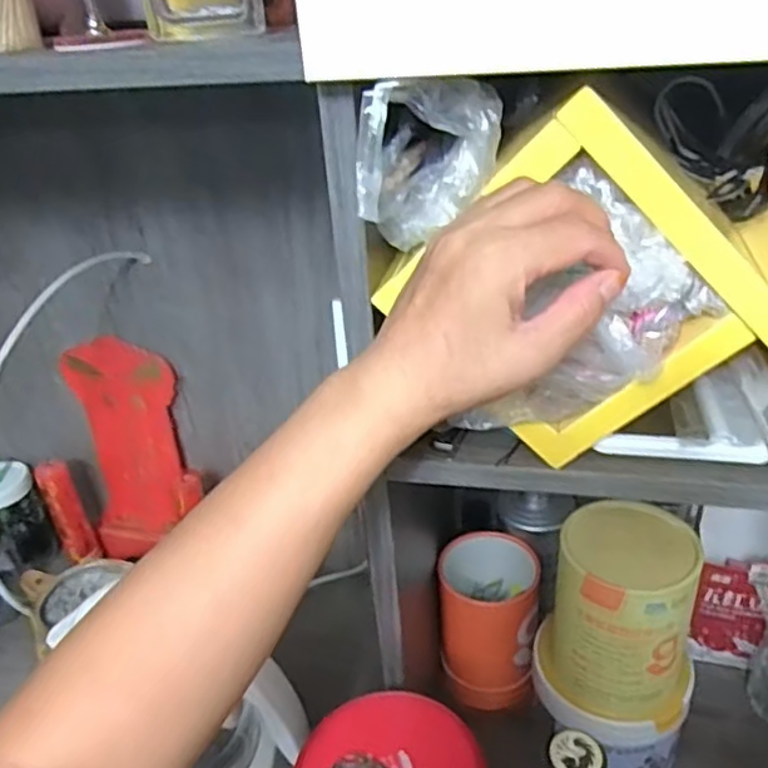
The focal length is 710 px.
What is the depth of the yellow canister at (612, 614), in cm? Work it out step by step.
Endpoints: (621, 501), (622, 722)
Real size ≈ 17.4 cm
Apparent size = √((622 − 621)² + (722 − 501)²) = 221 px
Depth = focal length × real size / apparent size = 710 × 17.4 / 221 = 55.9 cm
